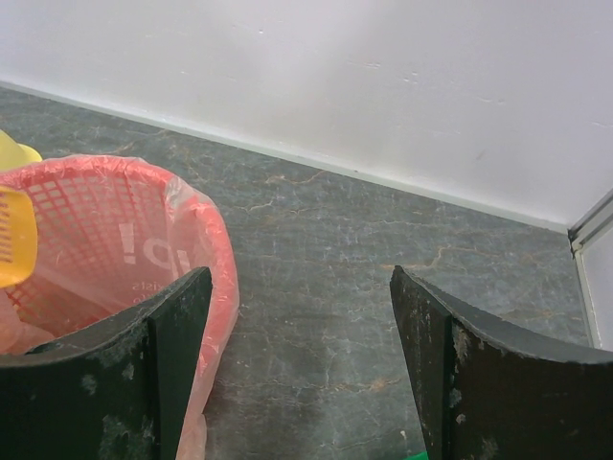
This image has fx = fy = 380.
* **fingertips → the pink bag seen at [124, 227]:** 25.7 cm.
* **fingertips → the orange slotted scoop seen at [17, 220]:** 21.4 cm.
